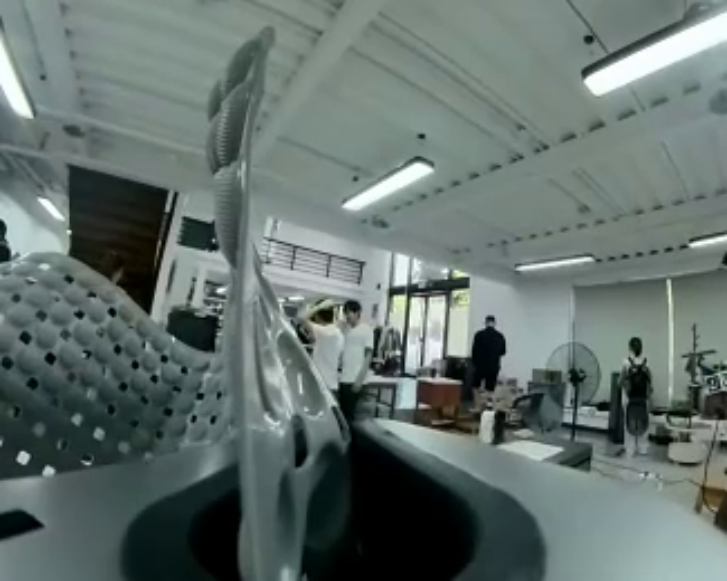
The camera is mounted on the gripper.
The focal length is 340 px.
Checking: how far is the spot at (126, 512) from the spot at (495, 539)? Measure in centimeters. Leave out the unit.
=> 8.0
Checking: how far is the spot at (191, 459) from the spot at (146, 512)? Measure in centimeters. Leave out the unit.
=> 1.9
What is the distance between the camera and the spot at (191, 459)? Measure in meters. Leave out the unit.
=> 0.079
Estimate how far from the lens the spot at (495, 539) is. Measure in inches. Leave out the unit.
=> 2.5
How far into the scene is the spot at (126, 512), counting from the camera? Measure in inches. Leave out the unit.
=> 2.3
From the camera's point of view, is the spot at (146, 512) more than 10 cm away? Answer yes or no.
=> no
